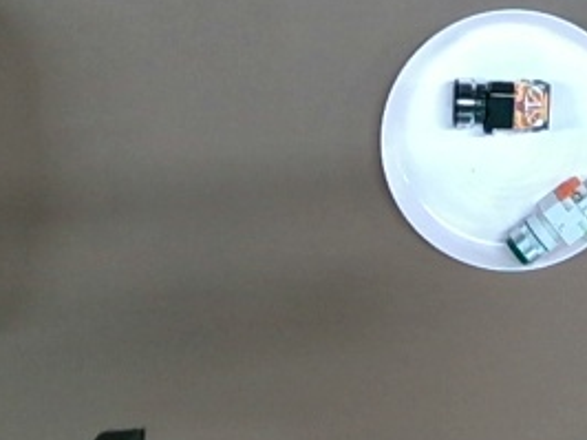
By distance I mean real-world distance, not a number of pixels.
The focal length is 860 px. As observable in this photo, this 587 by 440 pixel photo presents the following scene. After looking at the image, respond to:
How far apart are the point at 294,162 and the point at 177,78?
0.103m

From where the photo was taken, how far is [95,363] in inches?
26.95

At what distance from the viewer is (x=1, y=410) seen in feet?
2.314

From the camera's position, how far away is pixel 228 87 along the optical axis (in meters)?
0.625

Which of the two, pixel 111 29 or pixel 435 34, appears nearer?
pixel 435 34

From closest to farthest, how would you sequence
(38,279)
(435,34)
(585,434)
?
(435,34), (585,434), (38,279)

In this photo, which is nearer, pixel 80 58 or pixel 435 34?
pixel 435 34

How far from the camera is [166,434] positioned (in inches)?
27.02

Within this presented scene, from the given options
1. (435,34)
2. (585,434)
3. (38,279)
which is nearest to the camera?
(435,34)

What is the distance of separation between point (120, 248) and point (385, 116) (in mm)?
220

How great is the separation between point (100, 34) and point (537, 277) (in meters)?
0.360

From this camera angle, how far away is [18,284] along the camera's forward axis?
68.3 cm

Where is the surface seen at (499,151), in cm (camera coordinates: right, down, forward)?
(14.6, -4.8, 59.4)

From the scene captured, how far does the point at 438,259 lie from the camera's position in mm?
623

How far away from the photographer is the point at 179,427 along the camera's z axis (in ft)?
2.243

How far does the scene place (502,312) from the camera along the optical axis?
622mm

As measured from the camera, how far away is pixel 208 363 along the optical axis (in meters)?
0.669

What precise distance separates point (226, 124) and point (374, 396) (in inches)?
8.99

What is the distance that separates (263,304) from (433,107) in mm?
192

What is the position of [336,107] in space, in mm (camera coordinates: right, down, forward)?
(31, -81, 614)

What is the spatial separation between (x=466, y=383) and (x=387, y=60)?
245 mm

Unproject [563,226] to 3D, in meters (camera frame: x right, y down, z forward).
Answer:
(0.187, 0.006, 0.576)

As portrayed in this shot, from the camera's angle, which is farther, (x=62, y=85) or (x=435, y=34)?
(x=62, y=85)
